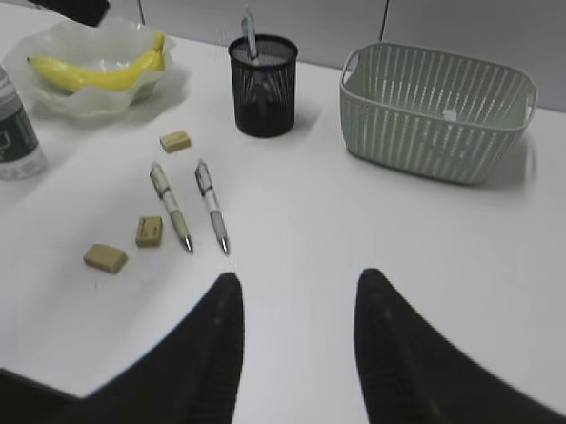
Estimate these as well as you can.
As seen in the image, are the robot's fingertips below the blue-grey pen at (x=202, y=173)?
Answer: Yes.
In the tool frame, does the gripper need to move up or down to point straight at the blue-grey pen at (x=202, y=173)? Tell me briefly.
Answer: Move down.
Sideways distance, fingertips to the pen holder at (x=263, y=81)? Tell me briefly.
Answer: Probably 3.6cm to the left.
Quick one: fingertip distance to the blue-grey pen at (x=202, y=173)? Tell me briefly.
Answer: Close to 41.7cm.
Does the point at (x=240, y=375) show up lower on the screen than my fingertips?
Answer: Yes.
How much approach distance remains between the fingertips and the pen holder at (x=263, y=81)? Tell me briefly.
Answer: About 44.8cm.
